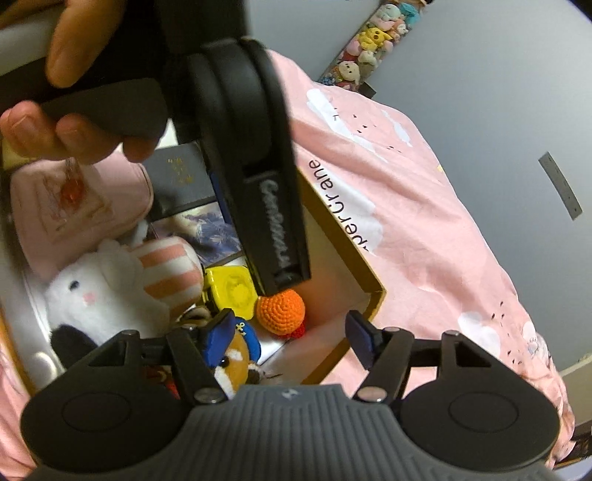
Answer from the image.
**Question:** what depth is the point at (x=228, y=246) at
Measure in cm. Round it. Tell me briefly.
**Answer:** Somewhere near 25 cm.

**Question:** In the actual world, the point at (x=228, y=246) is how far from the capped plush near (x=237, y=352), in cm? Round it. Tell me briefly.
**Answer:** Roughly 11 cm in a straight line.

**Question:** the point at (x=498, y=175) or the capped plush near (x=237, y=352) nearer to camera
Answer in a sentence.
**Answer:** That's the capped plush near (x=237, y=352).

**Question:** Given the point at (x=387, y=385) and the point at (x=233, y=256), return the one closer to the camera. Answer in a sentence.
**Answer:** That would be the point at (x=387, y=385).

